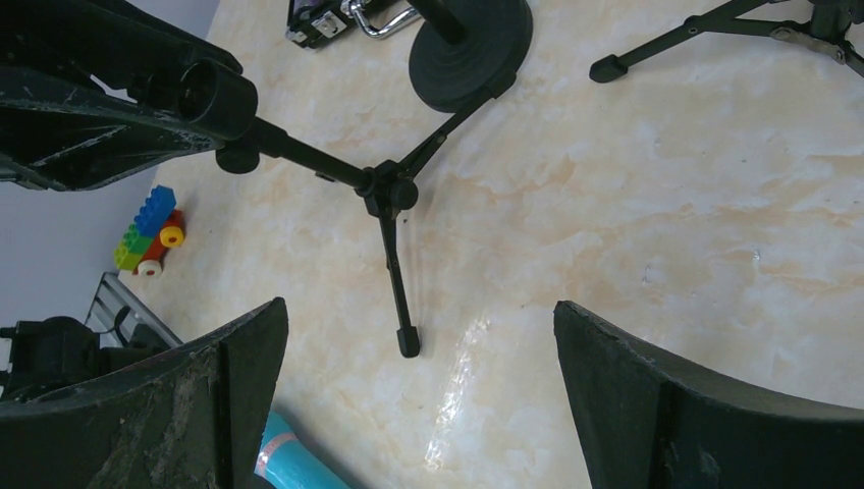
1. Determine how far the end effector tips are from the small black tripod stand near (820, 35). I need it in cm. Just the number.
22.9
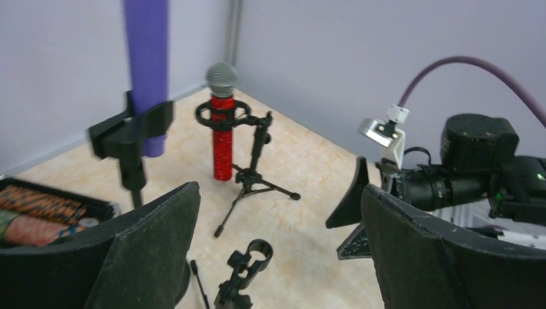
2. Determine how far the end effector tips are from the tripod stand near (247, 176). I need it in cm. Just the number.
38.5
